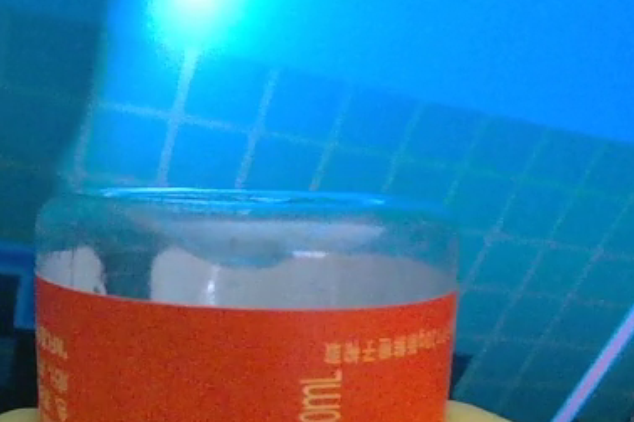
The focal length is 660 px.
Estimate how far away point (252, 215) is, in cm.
6.7
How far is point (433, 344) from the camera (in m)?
0.08
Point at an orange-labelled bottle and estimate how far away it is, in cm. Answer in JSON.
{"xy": [245, 349], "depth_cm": 6.6}
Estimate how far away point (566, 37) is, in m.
0.30
